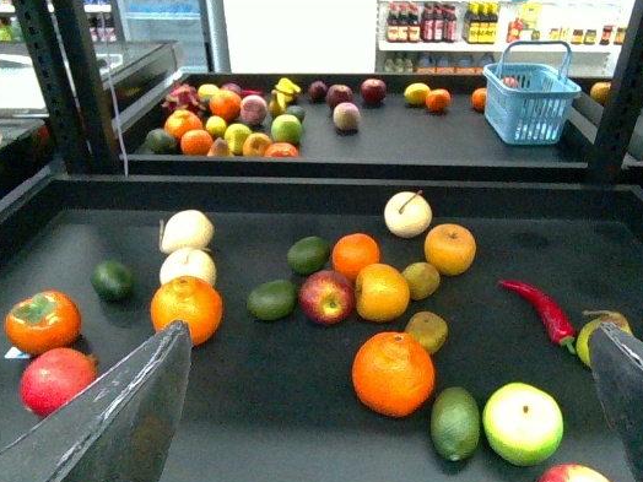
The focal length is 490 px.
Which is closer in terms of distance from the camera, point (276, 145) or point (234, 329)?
point (234, 329)

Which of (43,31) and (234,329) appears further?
(43,31)

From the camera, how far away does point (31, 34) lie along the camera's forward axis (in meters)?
0.861

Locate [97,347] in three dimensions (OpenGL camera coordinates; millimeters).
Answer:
(-314, -150, -703)

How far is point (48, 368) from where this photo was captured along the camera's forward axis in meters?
0.583

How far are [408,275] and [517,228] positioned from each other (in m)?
0.313

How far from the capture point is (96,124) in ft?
3.259

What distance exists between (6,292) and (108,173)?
32.8cm

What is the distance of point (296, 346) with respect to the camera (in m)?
0.695

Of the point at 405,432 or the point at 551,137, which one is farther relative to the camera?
the point at 551,137

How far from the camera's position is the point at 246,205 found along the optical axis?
1001 millimetres

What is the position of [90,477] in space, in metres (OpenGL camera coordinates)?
(-0.033, -0.034, -0.071)

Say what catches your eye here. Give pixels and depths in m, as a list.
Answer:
- red chili (540, 308): 0.723 m
- green fruit (454, 421): 0.543 m
- lemon (382, 292): 0.701 m
- green apple (522, 422): 0.524 m
- kiwi (427, 330): 0.656 m
- shelf (260, 433): 0.581 m

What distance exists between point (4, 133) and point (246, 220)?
0.542 meters

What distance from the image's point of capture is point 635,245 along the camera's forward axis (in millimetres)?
881

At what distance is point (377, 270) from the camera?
72.3cm

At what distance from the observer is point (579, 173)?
1042 mm

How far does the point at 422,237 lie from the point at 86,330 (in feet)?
1.924
